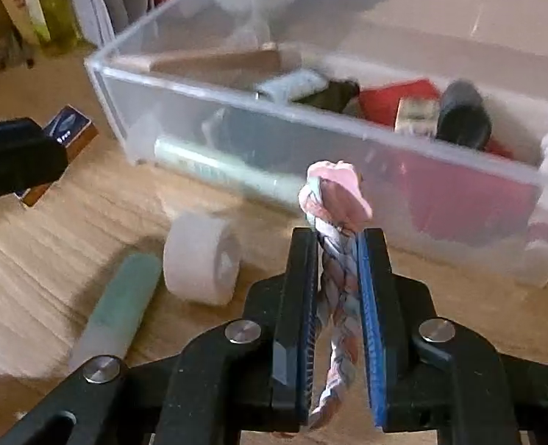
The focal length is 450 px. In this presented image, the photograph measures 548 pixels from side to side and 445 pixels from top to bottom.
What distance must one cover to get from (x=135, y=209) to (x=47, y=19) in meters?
0.258

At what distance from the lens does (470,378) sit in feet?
0.223

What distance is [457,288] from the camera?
0.197m

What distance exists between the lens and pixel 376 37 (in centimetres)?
29.7

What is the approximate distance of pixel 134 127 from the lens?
0.253m

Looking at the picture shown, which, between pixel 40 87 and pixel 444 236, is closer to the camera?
pixel 444 236

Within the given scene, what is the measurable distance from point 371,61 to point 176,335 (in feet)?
0.767

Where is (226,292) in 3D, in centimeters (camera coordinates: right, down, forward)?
(-2.2, 3.2, 20.6)

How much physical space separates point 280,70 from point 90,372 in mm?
241

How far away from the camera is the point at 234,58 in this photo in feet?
0.798

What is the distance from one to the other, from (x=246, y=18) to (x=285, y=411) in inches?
12.39

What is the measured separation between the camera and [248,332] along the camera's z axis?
85mm

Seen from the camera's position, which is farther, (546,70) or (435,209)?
(546,70)

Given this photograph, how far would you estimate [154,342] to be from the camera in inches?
8.07

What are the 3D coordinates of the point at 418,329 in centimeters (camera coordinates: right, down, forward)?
(2.7, 2.1, 8.3)

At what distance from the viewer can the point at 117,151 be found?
0.966 feet

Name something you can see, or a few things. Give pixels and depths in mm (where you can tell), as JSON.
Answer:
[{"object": "braided pink-and-white cord", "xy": [335, 291]}, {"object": "mint-green stick", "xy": [118, 309], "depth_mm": 203}, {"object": "white tape roll", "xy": [201, 260], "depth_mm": 190}]

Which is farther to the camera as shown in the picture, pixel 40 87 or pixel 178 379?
pixel 40 87
